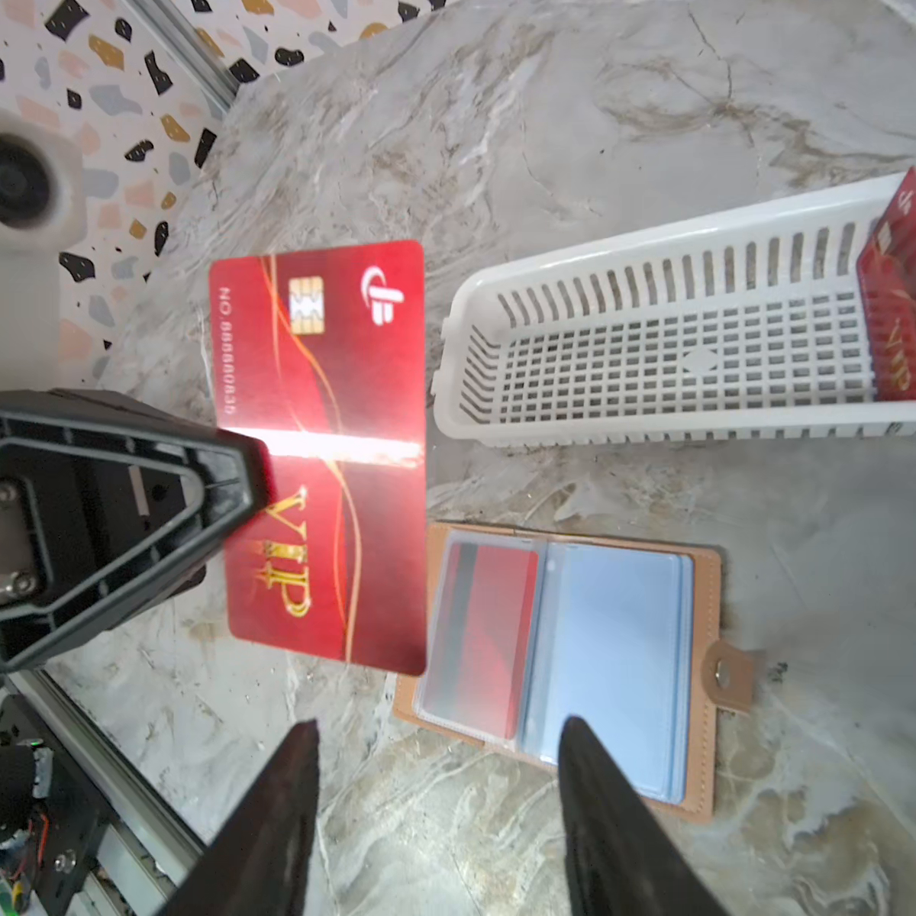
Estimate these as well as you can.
How much more forward travel do the fingers need to be level with the red credit card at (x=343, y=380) in millimetres? Answer in JSON.
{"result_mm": 44}

Identify whether the end effector should move up or down in the wrist image to point at the red credit card. Answer in JSON.
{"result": "up"}

What about the tan card holder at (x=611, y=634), within 100 mm of the jaw tips? Answer in JSON.
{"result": false}

In this picture, the red credit card is left of the gripper or right? Answer in JSON.
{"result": "left"}

